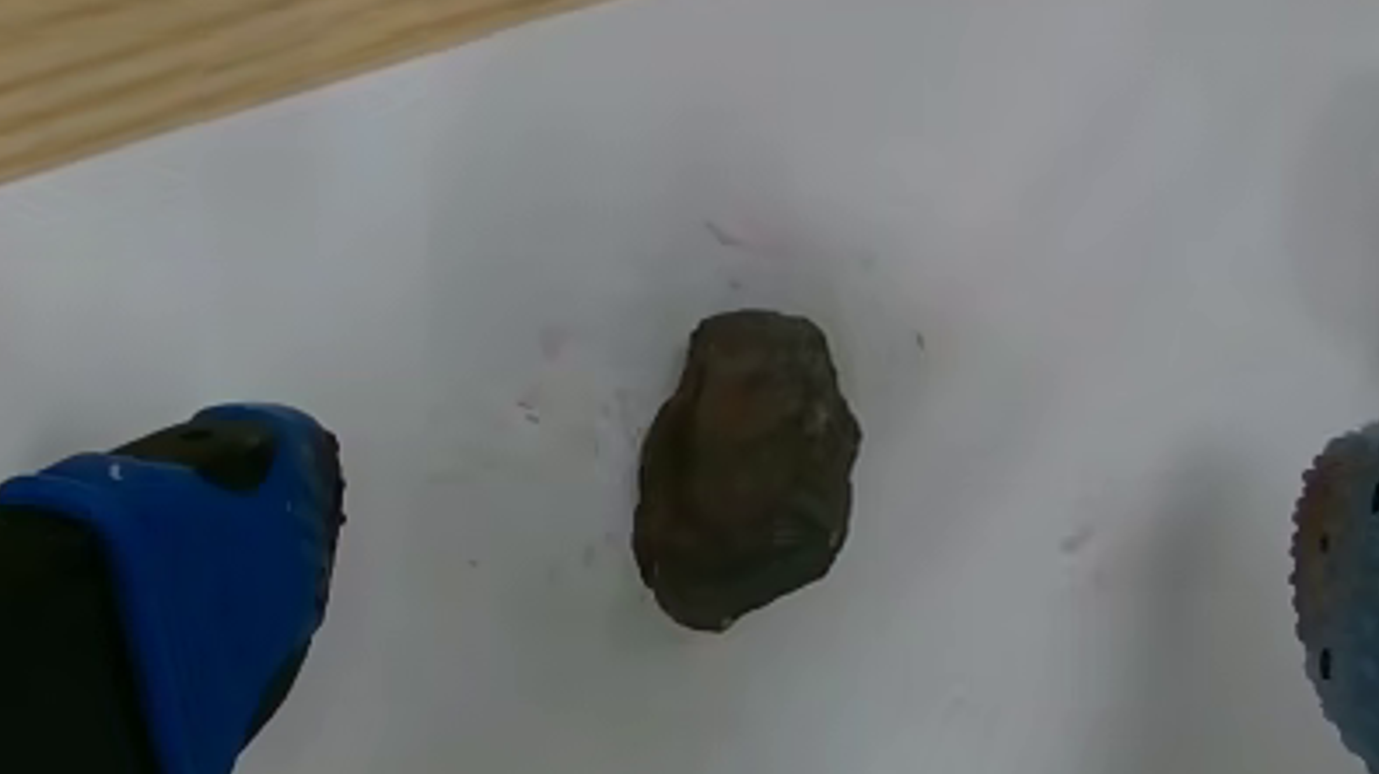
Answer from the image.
For a 3.2 centimeters opening, is the dark rock @ (757, 443) narrow enough?
(A) No
(B) Yes
B
Length of the dark rock @ (757, 443) (longest side)?
(A) 1.6 centimeters
(B) 0.9 centimeters
(C) 0.5 centimeters
(D) 3.0 centimeters
D
What's the depth to the dark rock @ (757, 443)?
(A) 12.1 centimeters
(B) 20.9 centimeters
A
